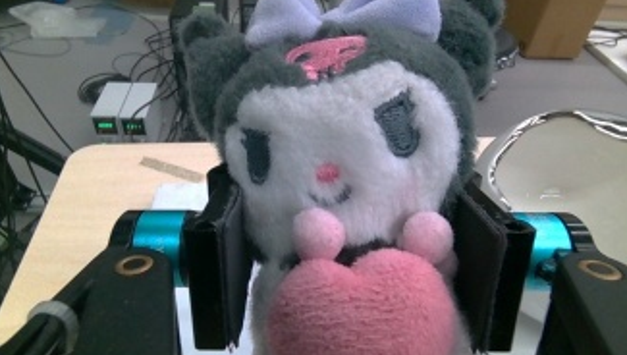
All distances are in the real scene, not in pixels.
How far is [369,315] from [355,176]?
0.083ft

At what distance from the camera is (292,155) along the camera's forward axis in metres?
0.08

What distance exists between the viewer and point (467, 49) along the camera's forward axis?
94 mm

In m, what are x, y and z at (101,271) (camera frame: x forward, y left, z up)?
(0.065, 0.034, -0.015)

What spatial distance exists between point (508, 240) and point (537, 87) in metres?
2.21

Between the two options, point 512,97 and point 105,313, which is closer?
point 105,313

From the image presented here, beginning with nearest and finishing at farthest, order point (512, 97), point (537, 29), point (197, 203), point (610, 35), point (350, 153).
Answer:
point (350, 153), point (197, 203), point (512, 97), point (537, 29), point (610, 35)

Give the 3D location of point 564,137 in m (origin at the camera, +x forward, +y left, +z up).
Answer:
(0.270, -0.159, 0.025)

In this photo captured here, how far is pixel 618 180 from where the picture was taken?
284 mm

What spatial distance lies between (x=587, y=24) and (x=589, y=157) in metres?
2.28

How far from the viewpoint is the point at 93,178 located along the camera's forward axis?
36.3 centimetres

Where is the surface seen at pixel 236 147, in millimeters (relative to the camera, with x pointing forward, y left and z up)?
(85, 16, 6)

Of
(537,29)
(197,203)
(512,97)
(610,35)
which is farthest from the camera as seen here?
(610,35)

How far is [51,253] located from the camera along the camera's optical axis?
0.989ft

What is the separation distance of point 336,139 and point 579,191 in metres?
0.28

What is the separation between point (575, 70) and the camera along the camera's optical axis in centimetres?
217.2

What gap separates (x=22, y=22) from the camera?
1.99 meters

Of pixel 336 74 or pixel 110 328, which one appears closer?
pixel 110 328

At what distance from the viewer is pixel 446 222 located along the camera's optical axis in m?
0.08

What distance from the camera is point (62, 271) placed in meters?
0.29

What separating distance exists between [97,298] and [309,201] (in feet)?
0.13

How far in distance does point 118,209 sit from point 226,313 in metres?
0.30

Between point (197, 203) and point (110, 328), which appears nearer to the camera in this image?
point (110, 328)
